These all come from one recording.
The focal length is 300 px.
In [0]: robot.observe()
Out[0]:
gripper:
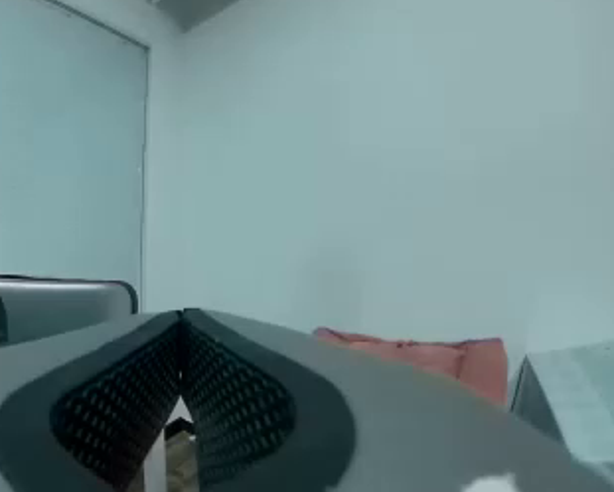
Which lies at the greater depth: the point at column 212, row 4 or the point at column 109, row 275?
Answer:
When the point at column 212, row 4 and the point at column 109, row 275 are compared by camera distance, the farther is the point at column 212, row 4.
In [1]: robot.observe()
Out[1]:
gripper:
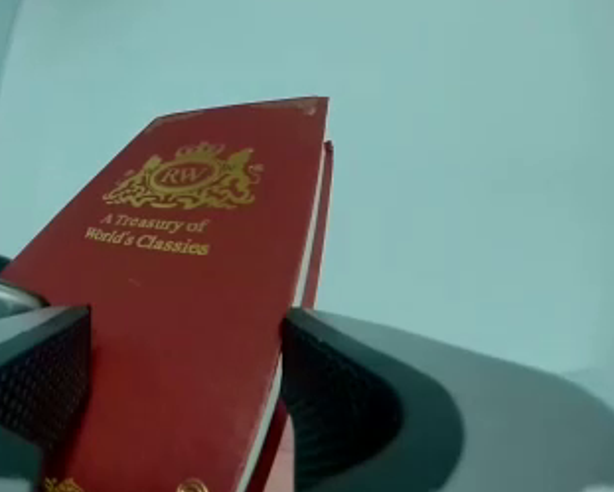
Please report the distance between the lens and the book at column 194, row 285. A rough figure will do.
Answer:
The book at column 194, row 285 appears at a camera distance of 0.1 m.
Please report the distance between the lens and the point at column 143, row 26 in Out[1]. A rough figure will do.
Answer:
The depth at the point at column 143, row 26 in Out[1] is 0.9 m.
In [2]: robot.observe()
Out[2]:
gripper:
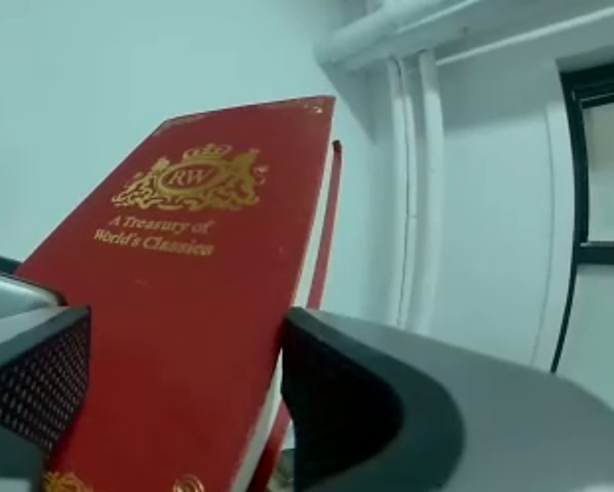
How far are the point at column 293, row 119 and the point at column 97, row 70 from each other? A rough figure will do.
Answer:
The real-world distance between the point at column 293, row 119 and the point at column 97, row 70 is approximately 1.2 m.
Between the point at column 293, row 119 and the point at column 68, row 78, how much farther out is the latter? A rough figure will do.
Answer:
The point at column 68, row 78 is more remote from the camera than the point at column 293, row 119 by 0.6 m.
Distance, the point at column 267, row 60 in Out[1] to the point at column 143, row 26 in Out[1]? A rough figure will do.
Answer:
The straight-line distance between the point at column 267, row 60 in Out[1] and the point at column 143, row 26 in Out[1] is 0.6 m.
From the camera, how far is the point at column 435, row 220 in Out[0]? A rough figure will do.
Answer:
The camera sees the point at column 435, row 220 in Out[0] at a depth of 1.3 m.
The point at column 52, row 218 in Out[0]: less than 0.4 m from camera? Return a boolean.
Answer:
False
